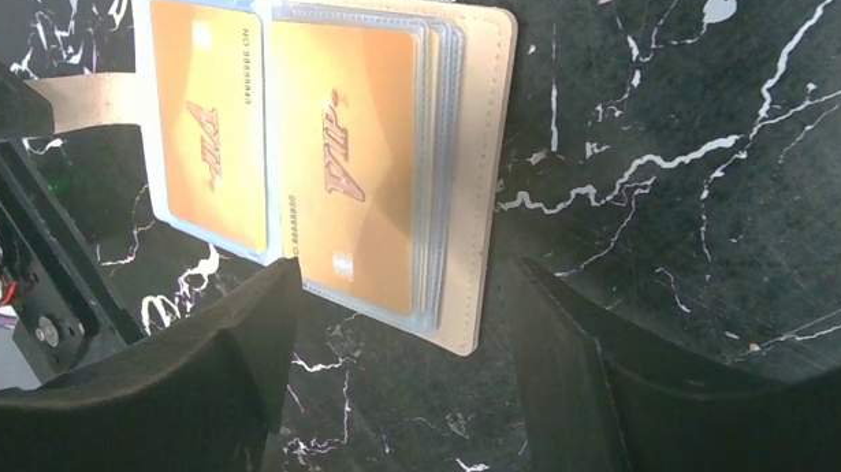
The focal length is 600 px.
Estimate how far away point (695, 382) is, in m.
0.066
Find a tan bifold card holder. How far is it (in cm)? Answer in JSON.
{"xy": [317, 95], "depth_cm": 18.4}
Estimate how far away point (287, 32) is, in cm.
18.5
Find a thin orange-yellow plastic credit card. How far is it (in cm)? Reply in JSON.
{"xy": [205, 36], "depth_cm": 20.7}
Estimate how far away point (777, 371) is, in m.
0.140
